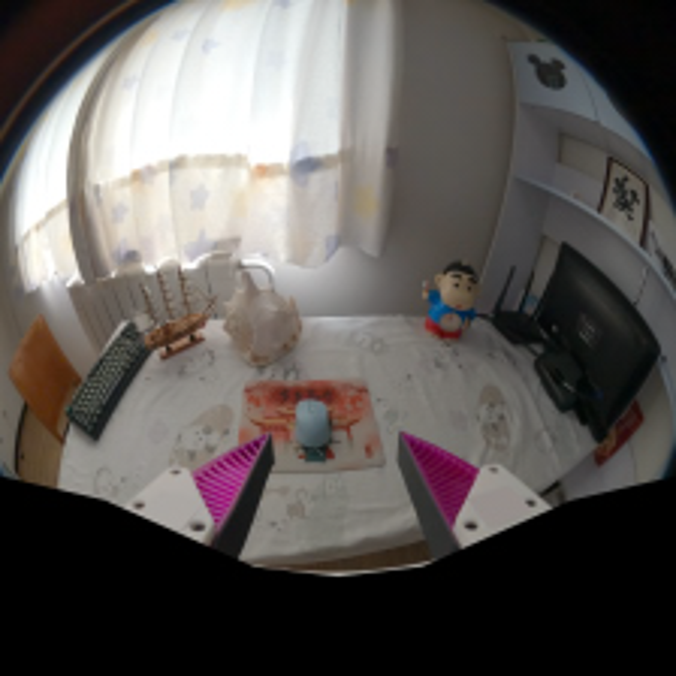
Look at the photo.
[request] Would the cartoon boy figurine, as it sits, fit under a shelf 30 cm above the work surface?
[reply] yes
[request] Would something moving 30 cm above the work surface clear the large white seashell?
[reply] yes
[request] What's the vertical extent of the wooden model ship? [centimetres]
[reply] It's 10 cm tall.
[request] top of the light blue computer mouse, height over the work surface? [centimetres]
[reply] Its top is 6 cm up.
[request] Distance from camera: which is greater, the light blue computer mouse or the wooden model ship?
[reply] The wooden model ship lies farther out.
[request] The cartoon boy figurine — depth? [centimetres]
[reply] Close to 63 cm.
